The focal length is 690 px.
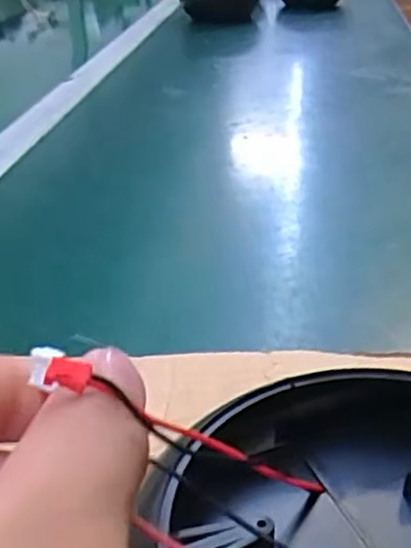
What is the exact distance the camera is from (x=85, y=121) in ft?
2.241

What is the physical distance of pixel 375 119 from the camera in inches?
26.54

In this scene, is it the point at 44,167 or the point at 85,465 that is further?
the point at 44,167

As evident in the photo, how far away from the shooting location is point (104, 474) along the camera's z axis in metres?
0.100

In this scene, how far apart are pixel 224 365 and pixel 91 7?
2002 millimetres

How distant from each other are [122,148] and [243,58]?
337mm

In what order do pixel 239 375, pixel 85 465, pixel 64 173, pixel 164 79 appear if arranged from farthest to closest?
pixel 164 79 > pixel 64 173 > pixel 239 375 > pixel 85 465

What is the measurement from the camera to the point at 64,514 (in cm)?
8.8

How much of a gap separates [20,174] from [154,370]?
29.2cm

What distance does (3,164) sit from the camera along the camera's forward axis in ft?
1.932

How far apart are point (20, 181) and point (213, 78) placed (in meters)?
0.345

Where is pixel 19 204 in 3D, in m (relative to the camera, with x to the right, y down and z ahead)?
(-0.134, -0.050, 0.521)

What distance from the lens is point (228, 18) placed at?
1.171 metres

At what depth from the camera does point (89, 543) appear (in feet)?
0.283

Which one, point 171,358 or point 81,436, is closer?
point 81,436

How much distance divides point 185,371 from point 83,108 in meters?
0.466

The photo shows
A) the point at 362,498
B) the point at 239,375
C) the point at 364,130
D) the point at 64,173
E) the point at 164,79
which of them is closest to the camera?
the point at 362,498

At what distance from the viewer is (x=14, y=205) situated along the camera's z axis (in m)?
0.518

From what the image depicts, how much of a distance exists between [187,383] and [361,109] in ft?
1.574

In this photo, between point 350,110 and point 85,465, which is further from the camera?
point 350,110

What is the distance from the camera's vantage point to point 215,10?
114.4cm

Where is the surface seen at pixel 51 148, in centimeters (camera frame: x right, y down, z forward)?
(-13.2, -10.7, 61.8)

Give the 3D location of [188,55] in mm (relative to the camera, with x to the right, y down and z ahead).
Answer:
(-21, -282, 914)
